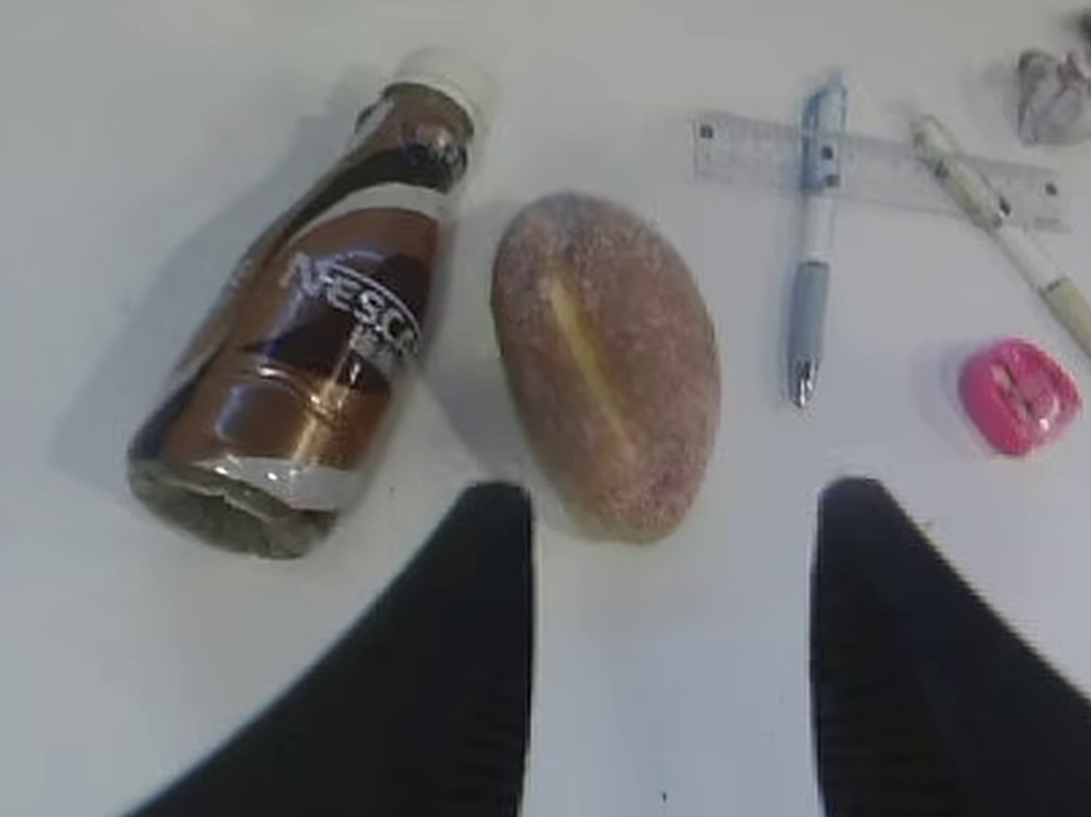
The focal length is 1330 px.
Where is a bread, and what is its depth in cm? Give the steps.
Location: (602, 361)
Endpoints: (563, 193), (662, 536)
Size in pixels = sqrt((662 - 563)^2 + (536 - 193)^2) = 357 px
Actual size ≈ 11.0 cm
Distance from the camera = focal length * actual size / size in pixels = 1330 * 11.0 / 357 = 41.0 cm
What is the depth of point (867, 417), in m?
0.47
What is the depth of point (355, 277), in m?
0.37
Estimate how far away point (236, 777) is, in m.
0.07
